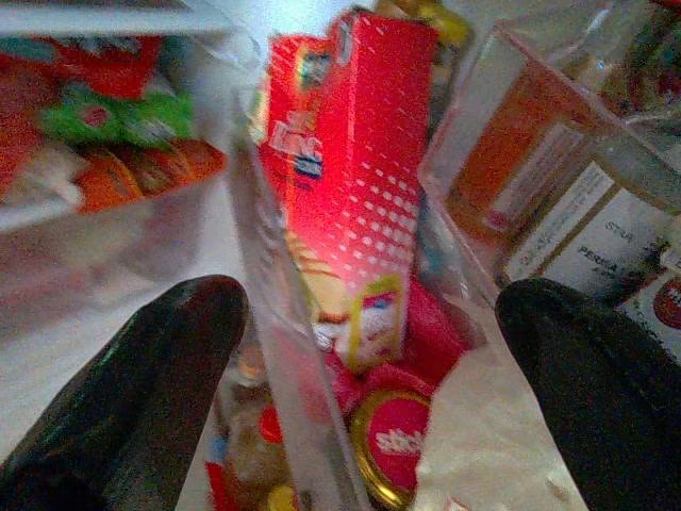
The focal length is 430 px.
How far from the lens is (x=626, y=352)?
0.07 meters

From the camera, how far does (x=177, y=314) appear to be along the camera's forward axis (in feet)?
0.24

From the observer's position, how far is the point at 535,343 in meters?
0.09

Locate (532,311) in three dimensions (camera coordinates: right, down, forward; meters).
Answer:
(0.039, 0.012, 0.086)

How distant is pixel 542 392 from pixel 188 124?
1.718 ft

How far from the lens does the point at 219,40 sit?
0.51 m

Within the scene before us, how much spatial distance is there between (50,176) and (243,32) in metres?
0.27

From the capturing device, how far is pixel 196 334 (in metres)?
0.08

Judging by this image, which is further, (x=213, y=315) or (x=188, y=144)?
(x=188, y=144)

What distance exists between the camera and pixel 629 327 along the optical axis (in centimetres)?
7.1

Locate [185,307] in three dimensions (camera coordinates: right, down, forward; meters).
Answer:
(-0.028, 0.010, 0.077)

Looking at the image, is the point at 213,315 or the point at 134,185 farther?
the point at 134,185

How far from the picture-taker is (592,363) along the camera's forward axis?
0.236ft

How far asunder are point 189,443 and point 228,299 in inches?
1.19

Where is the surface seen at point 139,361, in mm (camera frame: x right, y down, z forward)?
(-31, 17, 65)

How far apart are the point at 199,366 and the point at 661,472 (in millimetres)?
75

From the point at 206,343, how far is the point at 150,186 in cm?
51.0

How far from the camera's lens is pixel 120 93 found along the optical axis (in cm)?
47.3

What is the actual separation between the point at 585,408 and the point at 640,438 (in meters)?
0.01

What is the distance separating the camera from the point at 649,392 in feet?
0.20

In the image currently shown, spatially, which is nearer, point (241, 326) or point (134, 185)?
point (241, 326)

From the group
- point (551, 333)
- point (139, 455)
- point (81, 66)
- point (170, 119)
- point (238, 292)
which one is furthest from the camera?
point (170, 119)

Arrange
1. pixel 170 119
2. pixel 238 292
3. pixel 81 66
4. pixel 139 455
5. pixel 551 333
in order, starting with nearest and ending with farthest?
pixel 139 455 < pixel 551 333 < pixel 238 292 < pixel 81 66 < pixel 170 119
